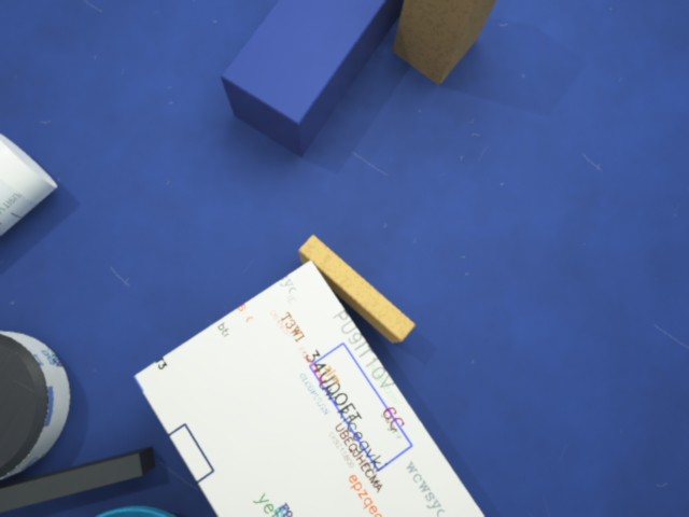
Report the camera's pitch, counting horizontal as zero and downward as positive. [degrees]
79 degrees
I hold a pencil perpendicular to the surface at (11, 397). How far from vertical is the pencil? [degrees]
0 degrees
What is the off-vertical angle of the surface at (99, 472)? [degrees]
90 degrees
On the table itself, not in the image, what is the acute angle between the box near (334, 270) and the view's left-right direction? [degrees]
41 degrees
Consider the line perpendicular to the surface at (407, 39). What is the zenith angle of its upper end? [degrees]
90 degrees
